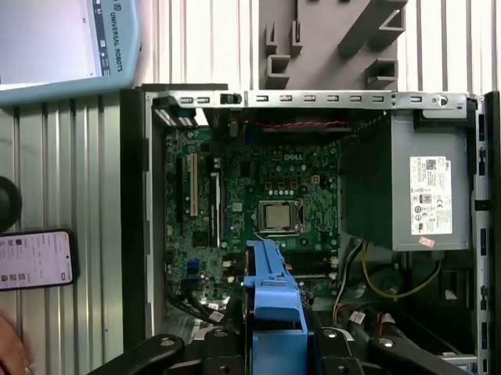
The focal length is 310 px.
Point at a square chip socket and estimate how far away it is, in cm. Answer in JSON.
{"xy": [279, 216], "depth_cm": 43.7}
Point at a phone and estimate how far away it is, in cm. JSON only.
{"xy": [37, 259], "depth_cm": 42.8}
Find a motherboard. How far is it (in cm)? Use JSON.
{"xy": [237, 191], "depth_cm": 43.9}
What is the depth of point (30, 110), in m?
0.444
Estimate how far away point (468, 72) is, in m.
0.471
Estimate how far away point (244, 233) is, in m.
0.439
